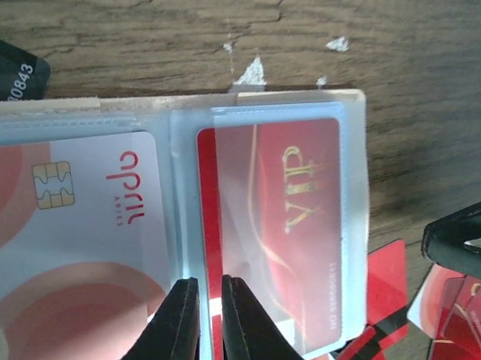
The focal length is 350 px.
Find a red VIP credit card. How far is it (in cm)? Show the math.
Pixel: (270, 176)
Edges: (267, 124), (279, 320)
Size in the image = √((279 − 267)² + (320 − 124)²) = 196 px
Actual size ≈ 6.9 cm
Distance = focal length × actual size / size in the image = 350 × 6.9 / 196 = 12.3 cm
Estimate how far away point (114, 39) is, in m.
0.10
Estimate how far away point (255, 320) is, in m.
0.07
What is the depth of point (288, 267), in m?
0.12
